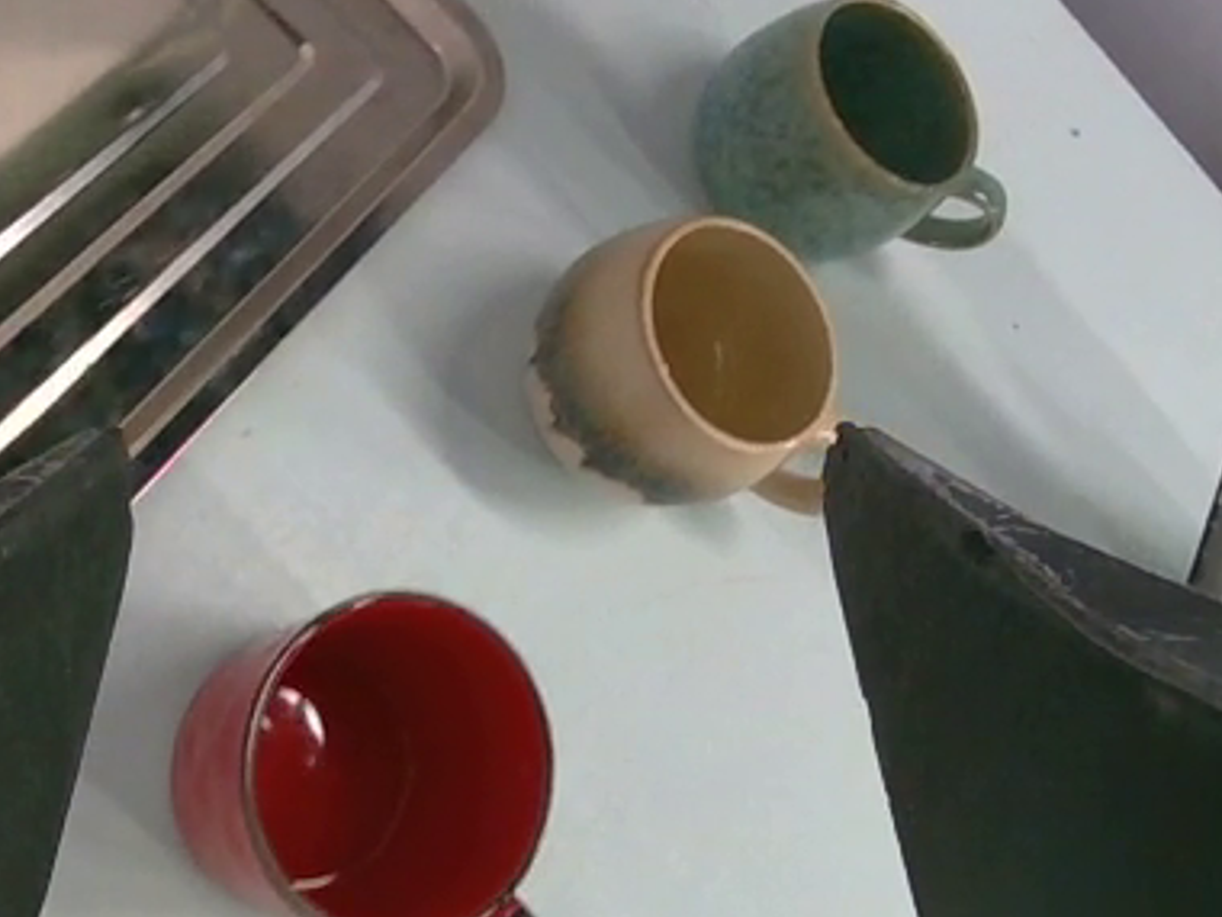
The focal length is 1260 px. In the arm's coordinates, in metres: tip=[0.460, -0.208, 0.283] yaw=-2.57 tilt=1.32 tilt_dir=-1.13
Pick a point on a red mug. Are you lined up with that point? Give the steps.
Red mug: at (364, 757)
Where the gripper would land, going straight down: (78, 692)
Gap right in the picture ≈ 0.090 m
Gap up in the picture ≈ -0.017 m
Picture right, in the arm's axes = (cos(yaw), sin(yaw)) = (cos(-2.57), sin(-2.57)) = (-0.841, -0.541)
Picture up, in the arm's axes = (-sin(yaw), cos(yaw)) = (0.541, -0.841)
Move = gap right * picture right + gap up * picture up = 0.090 * (-0.841, -0.541) + (-0.017) * (0.541, -0.841) = (-0.085, -0.034) m
Target = tip + move = (0.460, -0.208) + (-0.085, -0.034) = (0.375, -0.242) m
Distance to move = sqrt((-0.085)^2 + (-0.034)^2) = 0.092 m
Lined up (within 0.02 m)? 0.092 >= 0.02, so no
